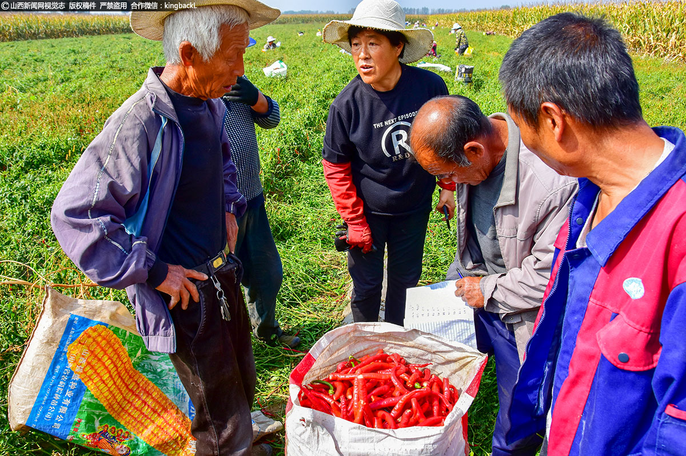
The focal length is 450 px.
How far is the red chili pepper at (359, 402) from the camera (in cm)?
214.5
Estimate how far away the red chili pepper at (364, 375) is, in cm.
226.0
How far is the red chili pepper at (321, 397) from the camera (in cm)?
218.6
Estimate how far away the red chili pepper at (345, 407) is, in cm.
212.1
